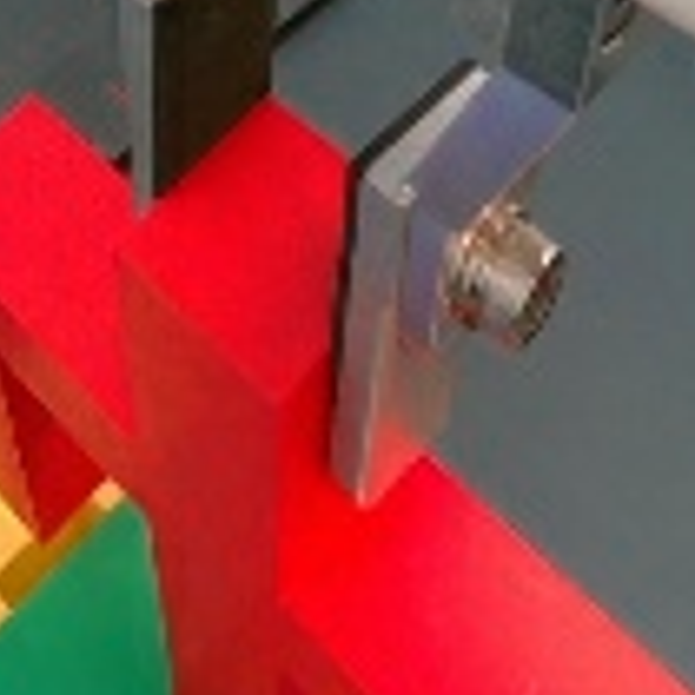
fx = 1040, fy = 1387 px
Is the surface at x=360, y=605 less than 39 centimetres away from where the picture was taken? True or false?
true
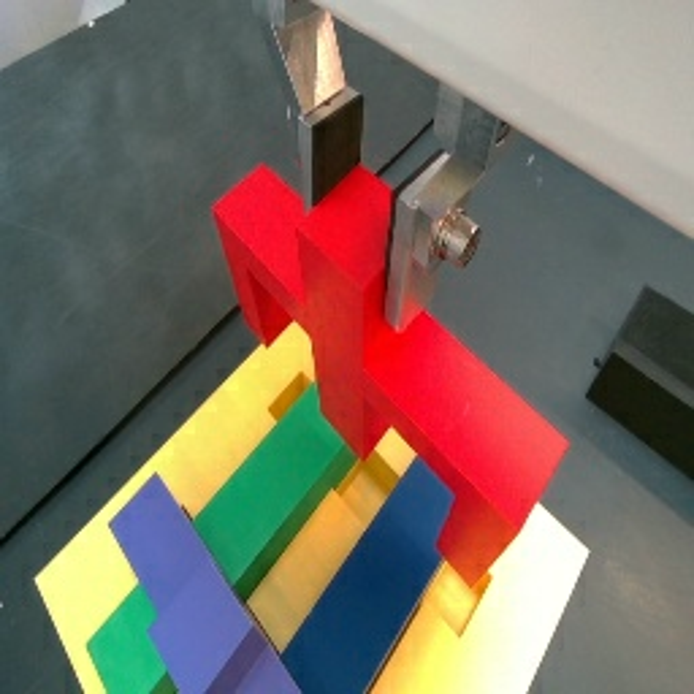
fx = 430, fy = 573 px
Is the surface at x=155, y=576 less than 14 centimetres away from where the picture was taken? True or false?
false
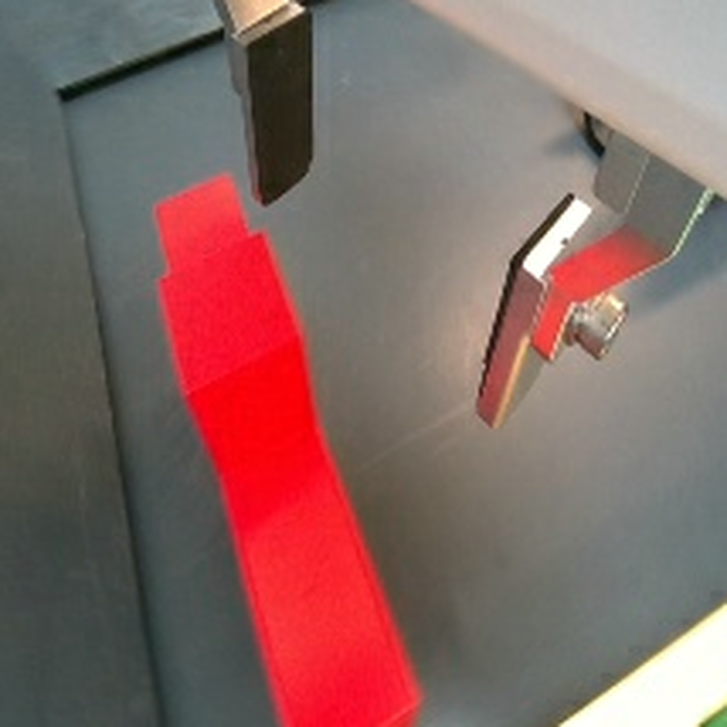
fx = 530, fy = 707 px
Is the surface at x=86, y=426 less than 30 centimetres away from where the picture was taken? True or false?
true
